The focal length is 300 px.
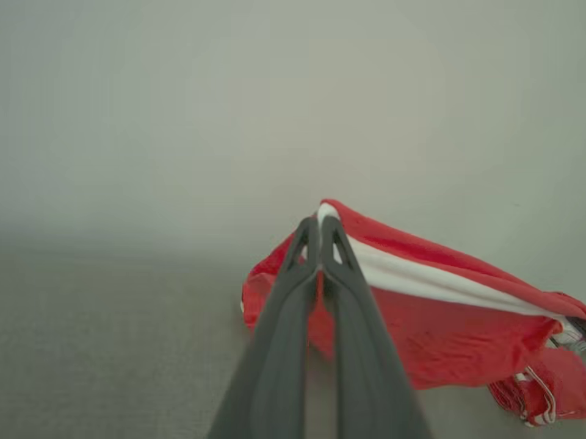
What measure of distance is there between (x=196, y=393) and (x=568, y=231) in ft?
2.911

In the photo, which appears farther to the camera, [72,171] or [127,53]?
[72,171]

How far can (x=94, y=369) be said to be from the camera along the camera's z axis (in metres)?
0.243

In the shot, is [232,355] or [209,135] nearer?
[232,355]

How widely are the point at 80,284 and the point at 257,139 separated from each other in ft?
0.810

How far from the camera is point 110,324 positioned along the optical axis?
10.86 inches

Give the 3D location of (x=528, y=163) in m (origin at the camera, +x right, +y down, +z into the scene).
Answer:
(0.440, -0.105, 0.521)

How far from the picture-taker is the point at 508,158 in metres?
0.505

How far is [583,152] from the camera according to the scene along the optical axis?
20.99 inches

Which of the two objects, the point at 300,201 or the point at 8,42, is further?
the point at 300,201

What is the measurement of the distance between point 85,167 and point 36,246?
0.466 feet

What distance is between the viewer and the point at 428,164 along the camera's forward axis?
47.3 cm

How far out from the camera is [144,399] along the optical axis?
239 millimetres

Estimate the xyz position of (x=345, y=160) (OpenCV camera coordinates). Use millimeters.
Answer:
(78, -86, 430)

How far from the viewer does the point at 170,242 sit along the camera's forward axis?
0.454 meters

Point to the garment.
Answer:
(444, 323)

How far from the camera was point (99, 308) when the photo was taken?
284mm

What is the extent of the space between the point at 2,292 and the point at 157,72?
0.252 metres
